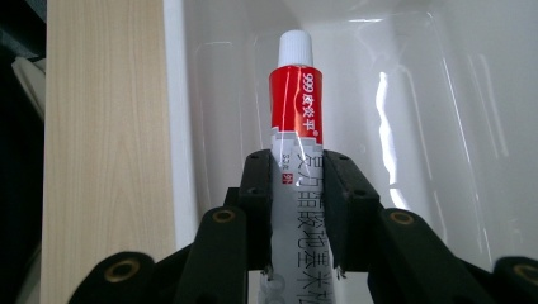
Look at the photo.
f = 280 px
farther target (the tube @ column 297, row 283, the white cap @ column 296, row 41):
the white cap
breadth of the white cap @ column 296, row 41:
1.3cm
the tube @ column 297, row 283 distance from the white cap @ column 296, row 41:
8.9cm
